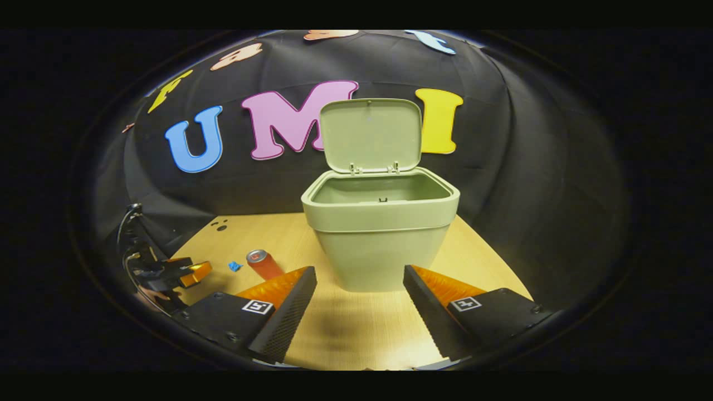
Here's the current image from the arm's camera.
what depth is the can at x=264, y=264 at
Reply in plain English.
The can at x=264, y=264 is at a depth of 0.319 m.
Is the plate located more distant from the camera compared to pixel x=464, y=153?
This image doesn't seem to have a plate in it.
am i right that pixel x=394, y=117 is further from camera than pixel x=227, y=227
no
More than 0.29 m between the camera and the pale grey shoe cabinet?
No pale grey shoe cabinet in view, so I can't say.
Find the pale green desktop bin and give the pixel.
x=381, y=234
